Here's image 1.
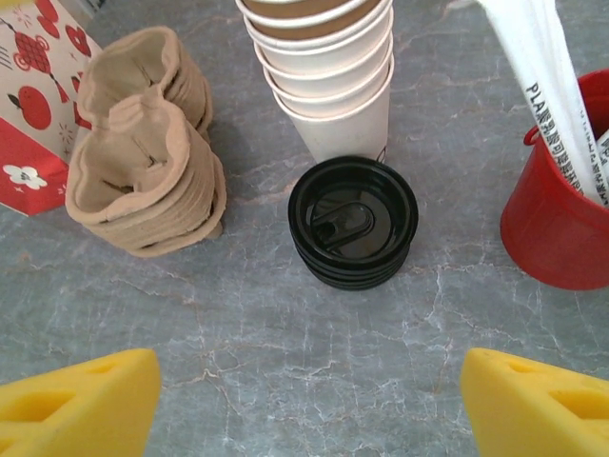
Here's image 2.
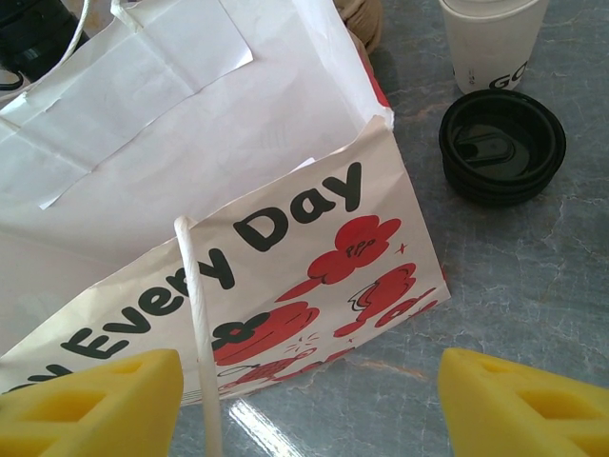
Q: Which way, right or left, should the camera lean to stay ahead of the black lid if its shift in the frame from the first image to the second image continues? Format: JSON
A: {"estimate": "right"}
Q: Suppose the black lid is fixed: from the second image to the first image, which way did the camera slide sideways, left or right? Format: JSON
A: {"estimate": "right"}
